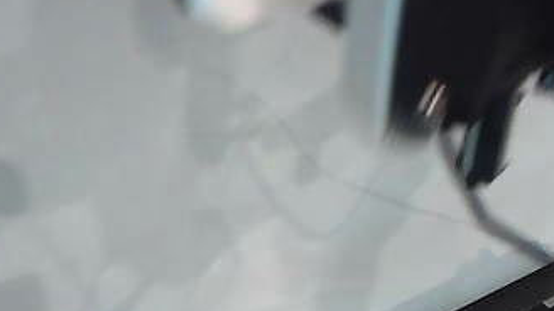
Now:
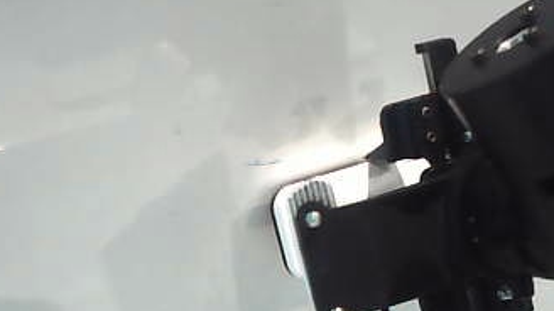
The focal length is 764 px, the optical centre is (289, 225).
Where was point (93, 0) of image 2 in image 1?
out of view
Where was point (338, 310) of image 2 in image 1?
moved
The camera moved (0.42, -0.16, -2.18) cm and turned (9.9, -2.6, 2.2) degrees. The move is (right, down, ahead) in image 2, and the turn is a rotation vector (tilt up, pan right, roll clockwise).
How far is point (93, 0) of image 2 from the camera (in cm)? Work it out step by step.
Match in image 1: out of view, so can't triangulate
Depth ~ 33.3 cm
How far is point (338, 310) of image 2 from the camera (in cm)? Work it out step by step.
Match in image 1: it moved, so can't triangulate
Depth ~ 35.5 cm
